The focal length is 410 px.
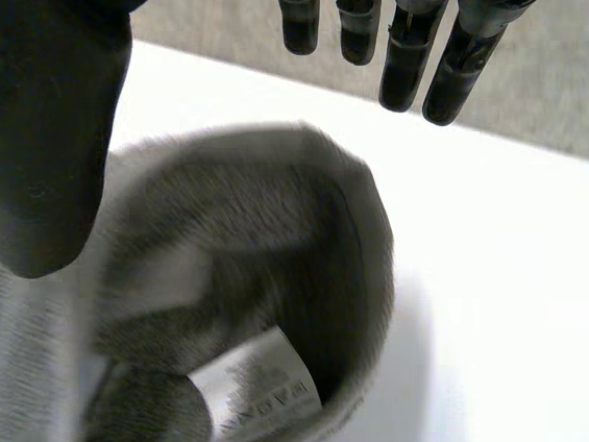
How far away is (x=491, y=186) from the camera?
459 mm

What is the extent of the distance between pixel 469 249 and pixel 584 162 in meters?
0.302

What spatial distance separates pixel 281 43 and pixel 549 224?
42.4 centimetres

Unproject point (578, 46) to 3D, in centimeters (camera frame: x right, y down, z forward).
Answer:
(34.0, -20.9, 49.9)

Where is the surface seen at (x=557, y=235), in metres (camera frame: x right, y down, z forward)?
(0.259, 0.014, 0.415)

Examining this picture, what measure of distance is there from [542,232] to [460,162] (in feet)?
0.401

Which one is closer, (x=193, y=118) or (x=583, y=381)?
(x=583, y=381)

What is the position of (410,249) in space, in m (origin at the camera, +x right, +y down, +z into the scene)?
(0.099, 0.024, 0.357)

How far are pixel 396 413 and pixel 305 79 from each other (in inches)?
19.38

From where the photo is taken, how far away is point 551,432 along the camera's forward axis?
272 mm

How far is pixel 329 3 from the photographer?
21.90 inches

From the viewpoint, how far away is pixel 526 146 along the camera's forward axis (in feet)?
1.813

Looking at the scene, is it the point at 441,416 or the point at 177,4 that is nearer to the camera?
the point at 441,416

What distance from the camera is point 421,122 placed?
0.567 meters

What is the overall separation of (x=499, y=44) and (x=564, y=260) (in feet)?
0.956

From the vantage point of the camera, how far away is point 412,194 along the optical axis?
1.350 feet

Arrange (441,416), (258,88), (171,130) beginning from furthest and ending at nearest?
(258,88) > (171,130) > (441,416)

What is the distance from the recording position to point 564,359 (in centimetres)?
31.0

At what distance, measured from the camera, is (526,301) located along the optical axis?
1.130ft

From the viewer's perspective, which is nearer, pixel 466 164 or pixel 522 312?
pixel 522 312

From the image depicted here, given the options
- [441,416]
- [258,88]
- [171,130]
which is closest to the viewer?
[441,416]

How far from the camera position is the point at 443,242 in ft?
1.218

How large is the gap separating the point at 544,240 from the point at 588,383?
0.145 metres
